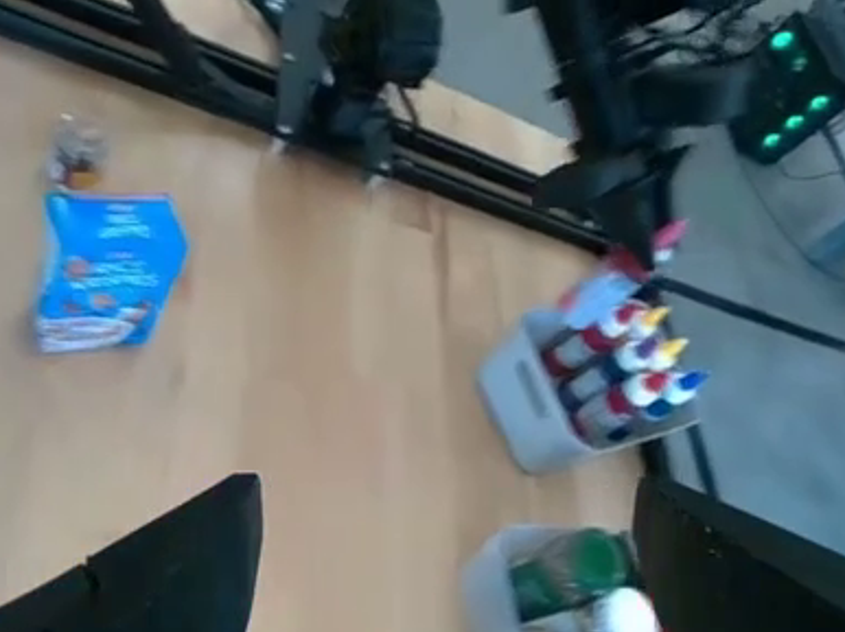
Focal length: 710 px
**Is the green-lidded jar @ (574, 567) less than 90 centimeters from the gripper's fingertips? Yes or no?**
yes

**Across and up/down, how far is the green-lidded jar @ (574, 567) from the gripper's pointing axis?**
right 11.9 centimeters, then down 24.0 centimeters

